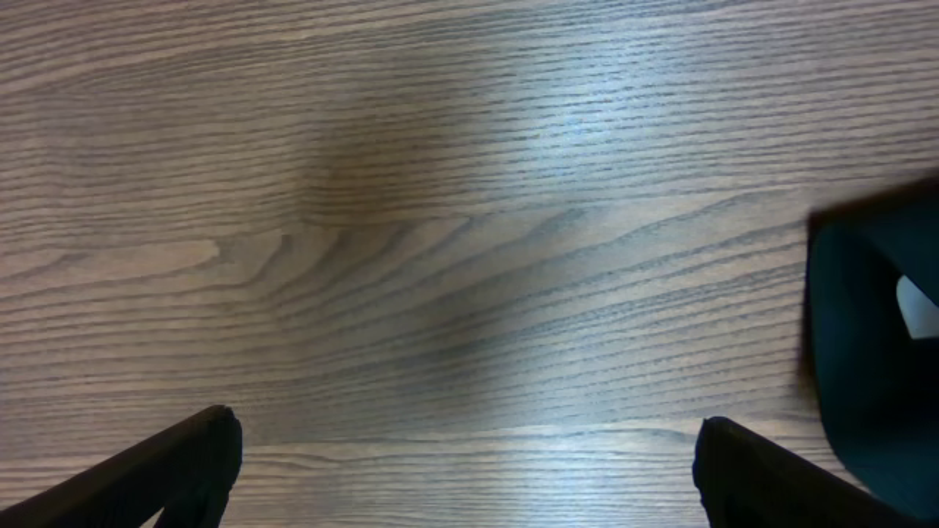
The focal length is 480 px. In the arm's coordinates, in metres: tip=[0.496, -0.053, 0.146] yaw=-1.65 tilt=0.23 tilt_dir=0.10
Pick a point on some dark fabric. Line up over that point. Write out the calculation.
Dark fabric: pixel (875, 247)
Where the gripper would land: (482, 263)
Gap right in the image ~ 0.184 m
Gap up in the image ~ 0.014 m
Image right, in the arm's axes = (cos(yaw), sin(yaw)) = (cos(-1.65), sin(-1.65)) = (-0.079, -0.997)
Image up, in the arm's axes = (-sin(yaw), cos(yaw)) = (0.997, -0.079)
Move = gap right * image right + gap up * image up = 0.184 * (-0.079, -0.997) + 0.014 * (0.997, -0.079) = (-0.001, -0.185) m
Goal = tip + move = (0.496, -0.053) + (-0.001, -0.185) = (0.495, -0.238) m
Distance to move = sqrt((-0.001)**2 + (-0.185)**2) = 0.185 m
Already lined up (within 0.02 m)? 0.185 >= 0.02, so no
